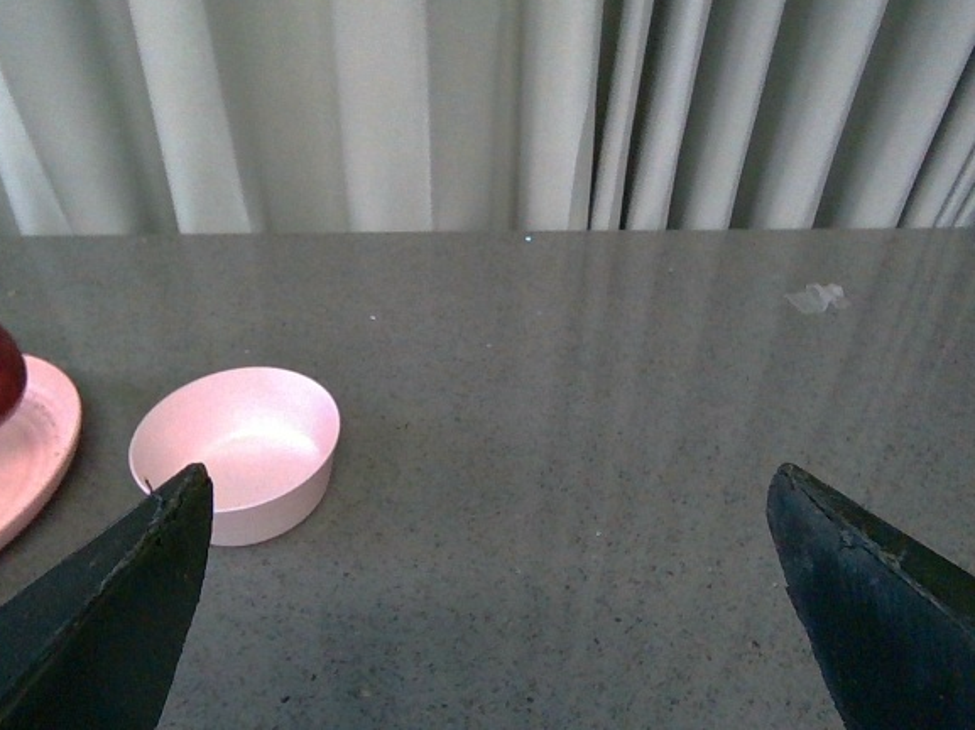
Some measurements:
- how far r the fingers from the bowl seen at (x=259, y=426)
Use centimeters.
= 36.3
